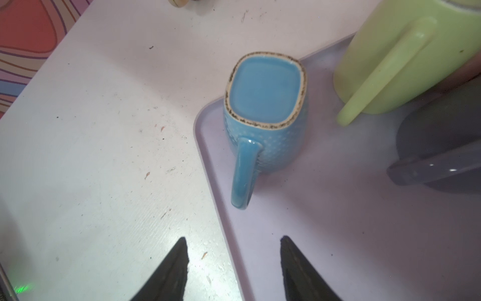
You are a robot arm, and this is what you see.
How far must I translate sideways so my jaws align with the blue mug at pixel 265,104?
Answer:
Right 23 millimeters.
Up or down from the gripper's aim in the wrist cam: how far to the blue mug at pixel 265,104?
Answer:
Up 64 millimeters.
Right or left: which way to slide the gripper toward the lilac tray at pixel 338,234?
Answer:
Right.
